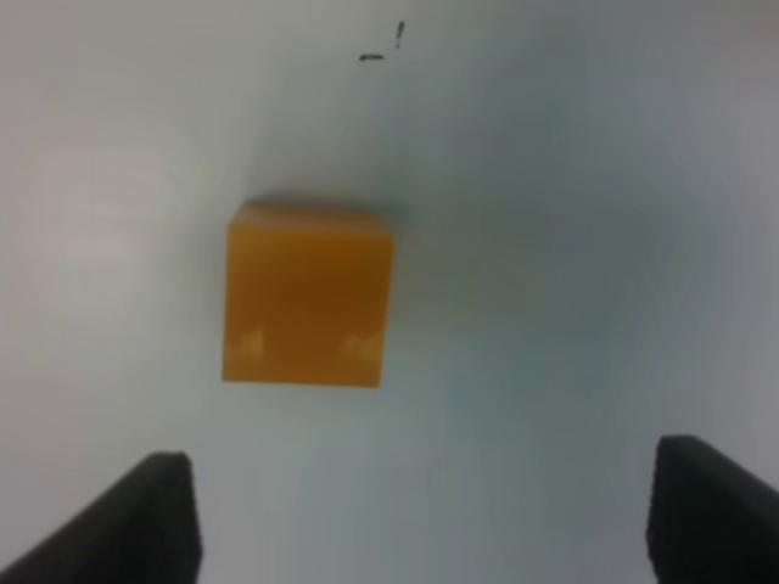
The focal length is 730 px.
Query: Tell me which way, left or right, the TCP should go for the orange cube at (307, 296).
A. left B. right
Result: A. left
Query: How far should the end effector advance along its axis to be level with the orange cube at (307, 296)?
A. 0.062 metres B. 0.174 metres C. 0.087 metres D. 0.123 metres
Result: A. 0.062 metres
